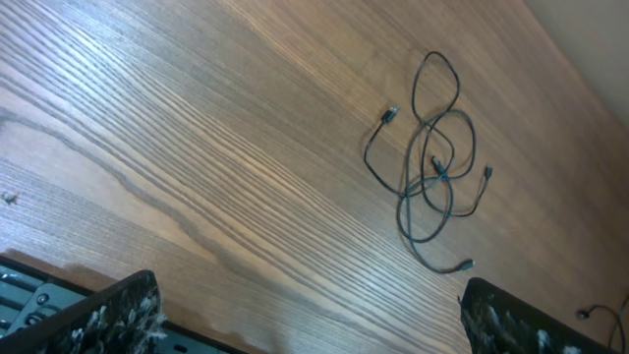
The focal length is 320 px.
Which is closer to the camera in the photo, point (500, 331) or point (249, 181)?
point (500, 331)

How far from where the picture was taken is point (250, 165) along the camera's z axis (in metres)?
0.404

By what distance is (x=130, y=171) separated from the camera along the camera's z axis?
1.163ft

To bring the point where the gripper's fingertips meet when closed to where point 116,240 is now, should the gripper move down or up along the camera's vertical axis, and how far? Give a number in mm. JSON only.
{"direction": "down", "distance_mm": 36}

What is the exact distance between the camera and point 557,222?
2.100 ft

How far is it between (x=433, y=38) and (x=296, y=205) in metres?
0.345

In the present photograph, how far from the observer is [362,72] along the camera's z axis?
46.1cm

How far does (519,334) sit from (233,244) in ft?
1.197

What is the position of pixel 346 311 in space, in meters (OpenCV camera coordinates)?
(0.046, 0.195, 0.465)

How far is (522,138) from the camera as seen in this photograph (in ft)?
1.946

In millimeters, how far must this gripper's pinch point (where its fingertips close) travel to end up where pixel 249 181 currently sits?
322

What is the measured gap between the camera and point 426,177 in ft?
1.675

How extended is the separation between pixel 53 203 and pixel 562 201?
2.754 ft

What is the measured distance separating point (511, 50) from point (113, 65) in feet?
2.069

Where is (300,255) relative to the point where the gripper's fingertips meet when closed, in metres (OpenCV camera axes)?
(-0.019, 0.072, 0.339)

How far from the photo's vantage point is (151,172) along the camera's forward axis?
1.189 feet

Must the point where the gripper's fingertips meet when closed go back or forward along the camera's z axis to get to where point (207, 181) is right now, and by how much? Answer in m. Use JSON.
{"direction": "forward", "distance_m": 0.291}

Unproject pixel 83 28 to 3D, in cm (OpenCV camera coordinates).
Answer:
(-24.5, -15.8, 33.3)

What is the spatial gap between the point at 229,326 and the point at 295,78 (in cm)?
33.3

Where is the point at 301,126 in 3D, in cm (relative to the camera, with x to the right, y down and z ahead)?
(-1.9, -6.9, 42.8)

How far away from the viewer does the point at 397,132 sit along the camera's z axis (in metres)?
0.487

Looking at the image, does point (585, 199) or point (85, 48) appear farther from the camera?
point (585, 199)

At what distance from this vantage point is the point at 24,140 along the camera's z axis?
1.043 ft

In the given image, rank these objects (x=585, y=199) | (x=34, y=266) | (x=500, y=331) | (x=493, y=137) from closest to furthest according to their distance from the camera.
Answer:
(x=500, y=331) → (x=34, y=266) → (x=493, y=137) → (x=585, y=199)

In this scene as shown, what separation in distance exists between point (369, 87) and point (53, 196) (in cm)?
40.7

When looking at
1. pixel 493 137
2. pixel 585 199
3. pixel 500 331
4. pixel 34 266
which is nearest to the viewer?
pixel 500 331

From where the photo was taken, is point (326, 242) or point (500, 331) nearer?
point (500, 331)
